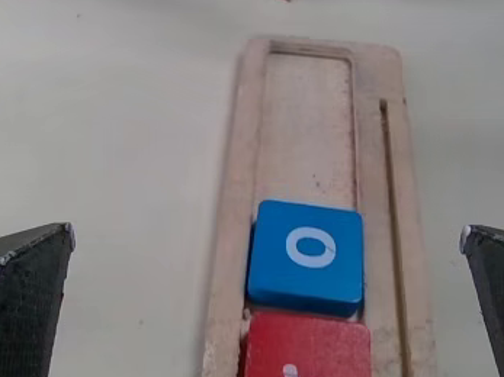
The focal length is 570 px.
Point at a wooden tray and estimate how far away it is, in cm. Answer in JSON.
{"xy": [307, 122], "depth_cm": 20.3}
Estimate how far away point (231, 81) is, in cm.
21.7
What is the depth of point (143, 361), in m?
0.151
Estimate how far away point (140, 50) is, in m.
0.227
